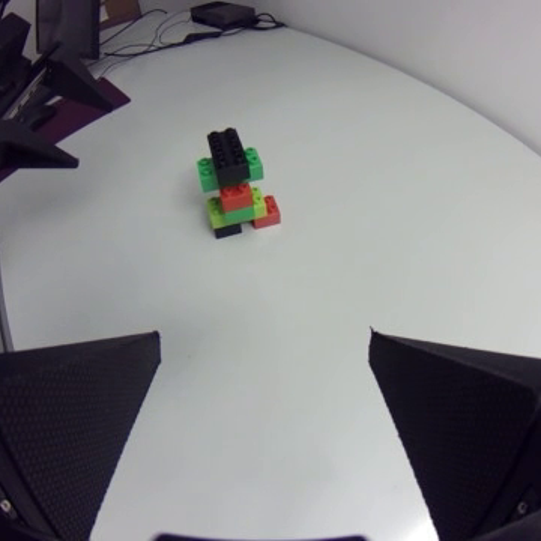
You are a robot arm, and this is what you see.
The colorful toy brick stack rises 0.12 meters from the tabletop.
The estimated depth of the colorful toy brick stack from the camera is 0.31 meters.
